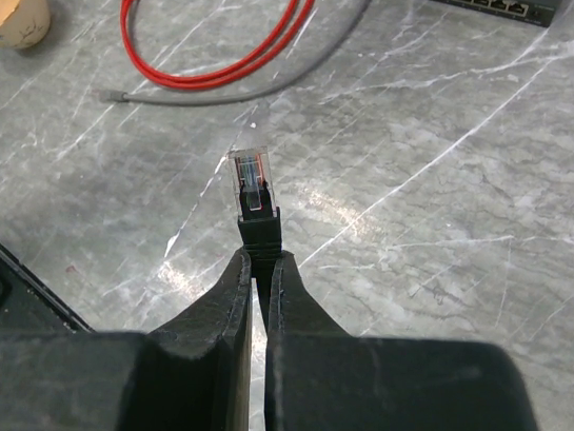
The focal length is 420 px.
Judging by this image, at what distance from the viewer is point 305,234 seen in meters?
0.365

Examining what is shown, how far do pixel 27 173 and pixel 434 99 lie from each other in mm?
459

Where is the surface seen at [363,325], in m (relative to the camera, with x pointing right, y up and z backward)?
(0.061, -0.087, -0.333)

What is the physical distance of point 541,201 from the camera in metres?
0.316

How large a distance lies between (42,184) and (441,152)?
43.4cm

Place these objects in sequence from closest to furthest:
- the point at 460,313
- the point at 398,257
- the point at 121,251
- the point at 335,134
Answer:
the point at 460,313
the point at 398,257
the point at 335,134
the point at 121,251

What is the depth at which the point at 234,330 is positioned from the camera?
3.09 inches

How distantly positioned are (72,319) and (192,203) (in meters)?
0.174

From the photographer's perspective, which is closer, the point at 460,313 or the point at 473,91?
the point at 460,313

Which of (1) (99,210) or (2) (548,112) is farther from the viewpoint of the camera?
(1) (99,210)

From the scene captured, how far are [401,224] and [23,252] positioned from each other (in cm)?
41.0

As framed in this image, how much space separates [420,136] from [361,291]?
5.54 inches

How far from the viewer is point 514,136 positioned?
0.333 meters

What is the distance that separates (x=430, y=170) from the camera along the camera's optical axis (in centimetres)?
34.6

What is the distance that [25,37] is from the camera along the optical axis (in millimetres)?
503

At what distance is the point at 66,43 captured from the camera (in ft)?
1.704

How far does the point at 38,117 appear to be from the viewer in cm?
50.3

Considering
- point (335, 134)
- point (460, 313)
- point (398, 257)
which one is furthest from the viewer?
point (335, 134)

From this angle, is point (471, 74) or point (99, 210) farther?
point (99, 210)

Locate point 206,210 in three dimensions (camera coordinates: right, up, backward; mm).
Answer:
(-78, 5, -401)

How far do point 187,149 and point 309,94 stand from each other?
13.5 centimetres

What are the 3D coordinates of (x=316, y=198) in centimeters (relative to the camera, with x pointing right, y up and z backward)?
(2.6, 1.5, -37.0)

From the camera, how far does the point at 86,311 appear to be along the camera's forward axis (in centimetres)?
41.5
